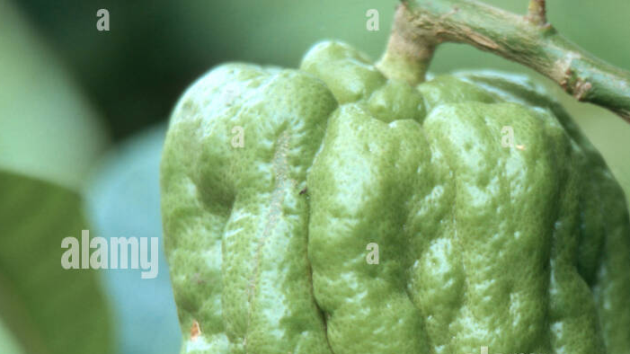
How much distance separates the camera from the buddha's hand citron fruit? Answer in centimetres. It's about 31.6 cm away.
